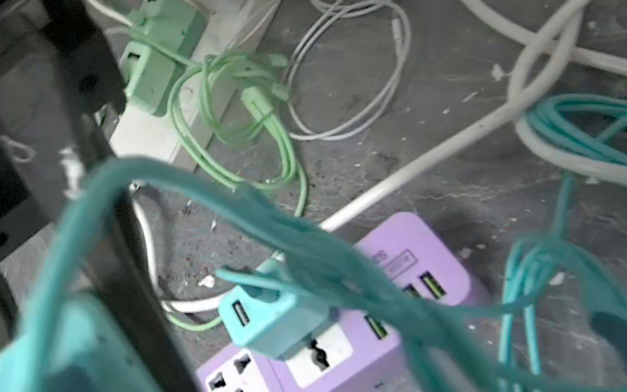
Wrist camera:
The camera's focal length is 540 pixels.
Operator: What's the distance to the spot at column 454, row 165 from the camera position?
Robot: 0.337 m
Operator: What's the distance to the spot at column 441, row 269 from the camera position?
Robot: 0.292 m
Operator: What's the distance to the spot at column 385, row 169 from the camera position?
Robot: 0.353 m
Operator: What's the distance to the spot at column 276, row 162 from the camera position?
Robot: 0.388 m
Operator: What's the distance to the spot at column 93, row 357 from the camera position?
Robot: 0.092 m
